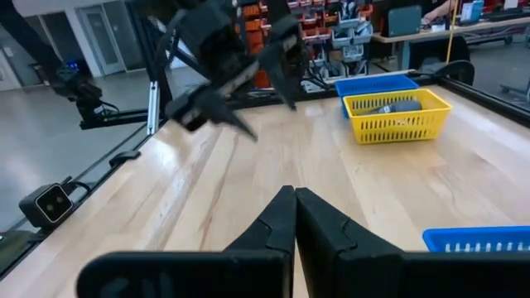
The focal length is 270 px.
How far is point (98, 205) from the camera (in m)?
0.403
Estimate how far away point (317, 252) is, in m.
0.074
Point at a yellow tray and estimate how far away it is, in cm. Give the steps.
Position in the image: (415, 125)
Endpoints: (349, 119), (448, 112)
Apparent size = √((448 - 349)² + (119 - 112)²) = 99 px
Actual size ≈ 14.1 cm
Depth = focal length × actual size / apparent size = 270 × 14.1 / 99 = 38.5 cm
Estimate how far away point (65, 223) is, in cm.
37.6
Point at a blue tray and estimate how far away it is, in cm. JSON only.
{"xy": [396, 82], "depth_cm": 56.5}
